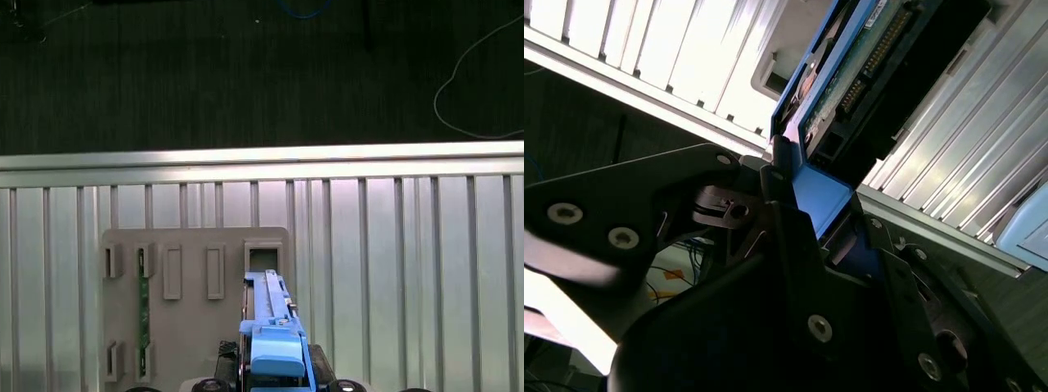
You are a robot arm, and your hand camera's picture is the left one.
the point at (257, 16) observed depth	125.4 cm.
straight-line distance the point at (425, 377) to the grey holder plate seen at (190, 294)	27.4 cm.
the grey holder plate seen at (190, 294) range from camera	41.0 cm.
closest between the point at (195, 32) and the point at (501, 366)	The point at (501, 366).
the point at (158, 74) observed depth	124.8 cm.
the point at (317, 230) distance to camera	42.3 cm.
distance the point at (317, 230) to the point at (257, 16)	104.7 cm.
